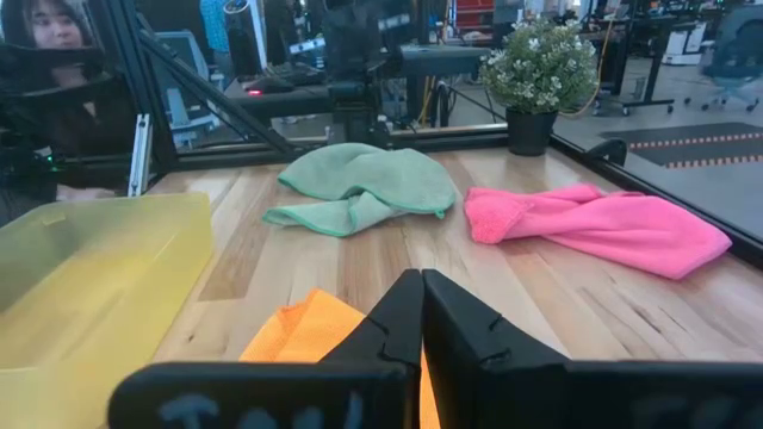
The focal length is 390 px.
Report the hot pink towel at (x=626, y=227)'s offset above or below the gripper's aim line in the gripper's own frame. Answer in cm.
Move the gripper 9.9 centimetres down.
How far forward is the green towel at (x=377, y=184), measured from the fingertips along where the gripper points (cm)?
42.1 centimetres or so.
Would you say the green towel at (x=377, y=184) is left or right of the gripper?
From what I can see, left.
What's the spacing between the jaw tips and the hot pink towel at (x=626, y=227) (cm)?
I'd put it at 39.3 centimetres.
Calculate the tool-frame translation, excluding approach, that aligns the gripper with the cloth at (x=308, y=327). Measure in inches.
Move the gripper 2.8 inches left and 5.3 inches down.
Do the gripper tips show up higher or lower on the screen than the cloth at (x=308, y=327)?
The gripper tips are higher in the 2D image.
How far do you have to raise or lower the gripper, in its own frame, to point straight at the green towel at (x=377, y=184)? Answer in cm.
Go 9.0 centimetres down.
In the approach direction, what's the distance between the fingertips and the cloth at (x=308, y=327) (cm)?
Close to 16.0 centimetres.
